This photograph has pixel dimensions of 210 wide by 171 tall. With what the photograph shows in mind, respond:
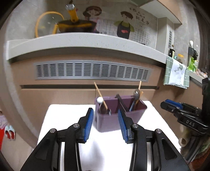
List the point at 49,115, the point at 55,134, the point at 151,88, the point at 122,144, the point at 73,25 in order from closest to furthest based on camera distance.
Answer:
the point at 55,134 < the point at 122,144 < the point at 49,115 < the point at 73,25 < the point at 151,88

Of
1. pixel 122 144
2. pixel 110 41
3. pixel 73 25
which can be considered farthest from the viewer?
pixel 73 25

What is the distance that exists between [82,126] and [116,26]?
978 millimetres

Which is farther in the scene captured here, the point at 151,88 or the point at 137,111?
the point at 151,88

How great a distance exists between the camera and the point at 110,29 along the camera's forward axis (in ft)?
2.319

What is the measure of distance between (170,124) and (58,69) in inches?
46.95

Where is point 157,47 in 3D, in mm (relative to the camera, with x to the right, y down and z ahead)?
(745, -595, 866)

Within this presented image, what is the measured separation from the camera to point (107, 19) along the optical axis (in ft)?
2.104

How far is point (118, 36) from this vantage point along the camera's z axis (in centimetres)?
76.8

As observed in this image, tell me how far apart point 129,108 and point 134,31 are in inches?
36.50

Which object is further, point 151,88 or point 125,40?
point 151,88

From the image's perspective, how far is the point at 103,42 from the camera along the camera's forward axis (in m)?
0.261

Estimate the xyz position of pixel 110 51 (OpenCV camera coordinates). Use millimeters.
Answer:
(22, -153, 306)

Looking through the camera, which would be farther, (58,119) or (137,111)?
(58,119)

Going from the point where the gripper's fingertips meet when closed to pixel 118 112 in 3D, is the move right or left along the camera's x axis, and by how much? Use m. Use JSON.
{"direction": "right", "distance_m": 0.021}

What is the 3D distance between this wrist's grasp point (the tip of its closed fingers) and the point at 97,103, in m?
0.137

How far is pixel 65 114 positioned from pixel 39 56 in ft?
0.930

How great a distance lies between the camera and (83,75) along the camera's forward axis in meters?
0.327

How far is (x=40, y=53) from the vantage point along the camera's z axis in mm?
231

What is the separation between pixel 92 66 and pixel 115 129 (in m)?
0.266

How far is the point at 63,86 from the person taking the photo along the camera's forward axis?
1.107ft

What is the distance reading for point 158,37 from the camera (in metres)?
0.785

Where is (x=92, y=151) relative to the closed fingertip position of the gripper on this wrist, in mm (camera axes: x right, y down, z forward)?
(-40, 165, 71)

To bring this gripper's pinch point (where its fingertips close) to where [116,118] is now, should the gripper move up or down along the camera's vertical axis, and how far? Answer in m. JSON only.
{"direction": "down", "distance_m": 0.057}

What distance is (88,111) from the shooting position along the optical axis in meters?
0.110

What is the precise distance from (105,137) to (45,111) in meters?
0.372

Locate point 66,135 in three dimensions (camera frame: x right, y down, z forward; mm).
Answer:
(-37, 44, 62)
